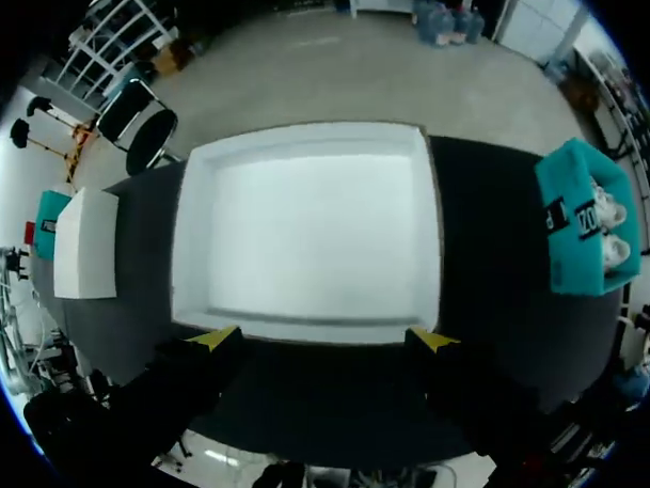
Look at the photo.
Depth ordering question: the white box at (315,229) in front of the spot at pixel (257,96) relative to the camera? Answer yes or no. yes
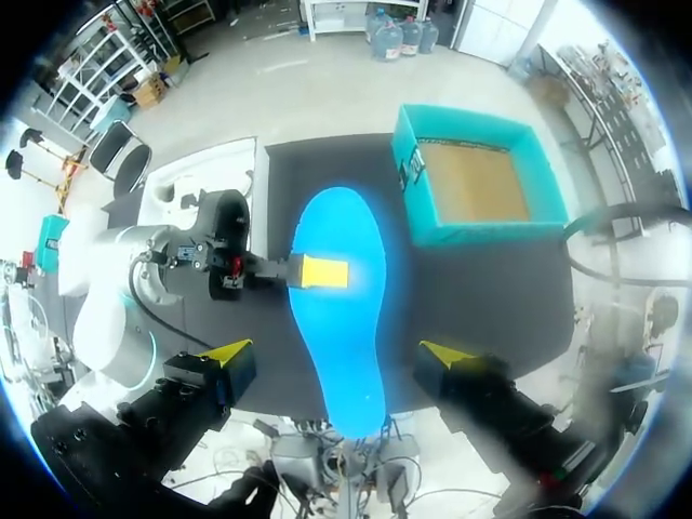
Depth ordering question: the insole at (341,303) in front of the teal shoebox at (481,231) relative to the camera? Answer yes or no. yes
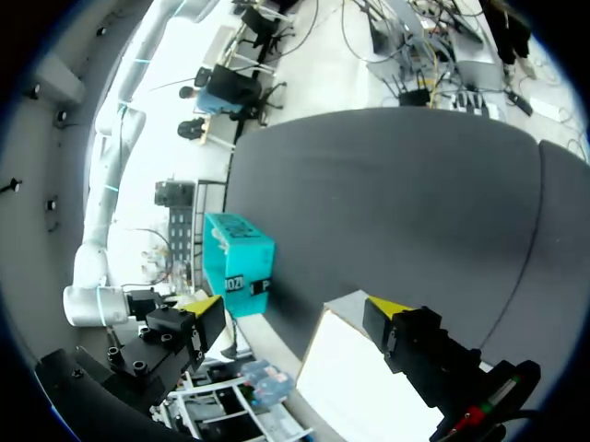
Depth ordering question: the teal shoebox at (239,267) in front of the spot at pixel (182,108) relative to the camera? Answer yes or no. yes
